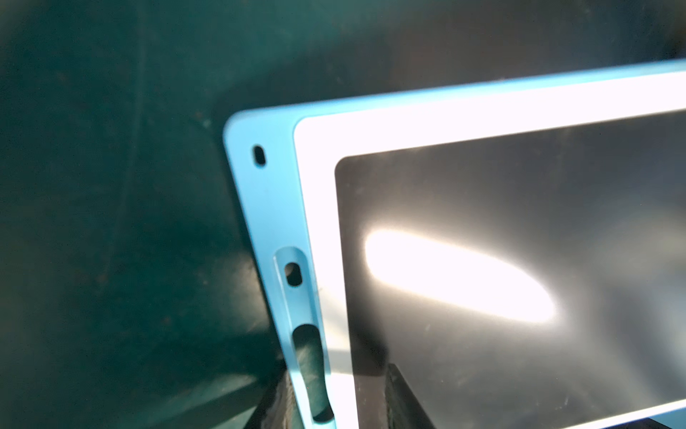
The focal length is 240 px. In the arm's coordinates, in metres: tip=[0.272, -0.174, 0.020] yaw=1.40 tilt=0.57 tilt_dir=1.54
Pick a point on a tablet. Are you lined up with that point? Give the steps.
Tablet: at (465, 222)
Where the gripper would land: (339, 364)
Gap right in the picture ≈ 0.035 m
Gap up in the picture ≈ 0.056 m
Picture right, in the arm's axes = (cos(yaw), sin(yaw)) = (cos(1.40), sin(1.40)) = (0.170, 0.985)
Picture up, in the arm's axes = (-sin(yaw), cos(yaw)) = (-0.985, 0.170)
Move = gap right × picture right + gap up × picture up = 0.035 × (0.170, 0.985) + 0.056 × (-0.985, 0.170) = (-0.049, 0.044) m
Target = tip + move = (0.272, -0.174) + (-0.049, 0.044) = (0.223, -0.130) m
Distance to move = √((-0.049)² + 0.044²) = 0.066 m
Lined up (within 0.02 m)? 0.066 ≥ 0.02, so no
